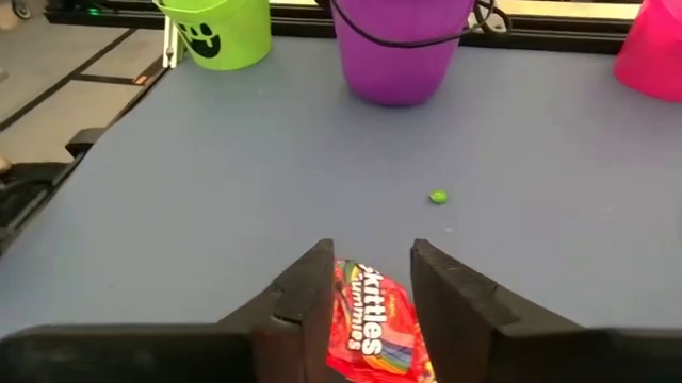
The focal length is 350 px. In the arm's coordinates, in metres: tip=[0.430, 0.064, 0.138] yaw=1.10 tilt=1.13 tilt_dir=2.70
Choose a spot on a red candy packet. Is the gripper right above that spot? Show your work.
Red candy packet: pixel (377, 354)
Where the gripper would land: (374, 369)
Offset right in the picture ≈ 0.003 m
Offset up in the picture ≈ 0.007 m
Picture right, in the arm's axes = (cos(yaw), sin(yaw)) = (cos(1.10), sin(1.10)) = (0.454, 0.891)
Picture up, in the arm's axes = (-sin(yaw), cos(yaw)) = (-0.891, 0.454)
Move = offset right × picture right + offset up × picture up = 0.003 × (0.454, 0.891) + 0.007 × (-0.891, 0.454) = (-0.005, 0.006) m
Target = tip + move = (0.430, 0.064) + (-0.005, 0.006) = (0.425, 0.070) m
Distance to move = √((-0.005)² + 0.006²) = 0.008 m
Lined up (within 0.02 m)? 0.008 < 0.02, so yes
